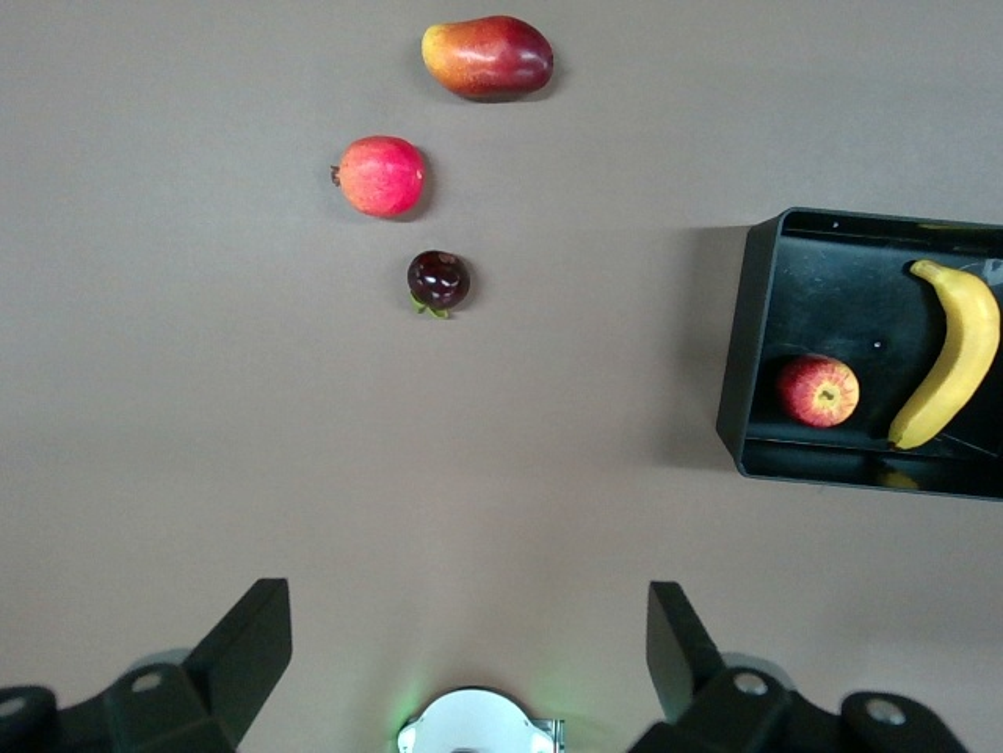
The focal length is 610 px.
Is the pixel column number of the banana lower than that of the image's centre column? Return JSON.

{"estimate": "no"}

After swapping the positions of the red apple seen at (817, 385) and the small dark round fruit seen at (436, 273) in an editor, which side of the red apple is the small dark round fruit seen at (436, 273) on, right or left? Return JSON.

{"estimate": "right"}

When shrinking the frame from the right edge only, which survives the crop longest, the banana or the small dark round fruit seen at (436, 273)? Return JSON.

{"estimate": "the small dark round fruit"}

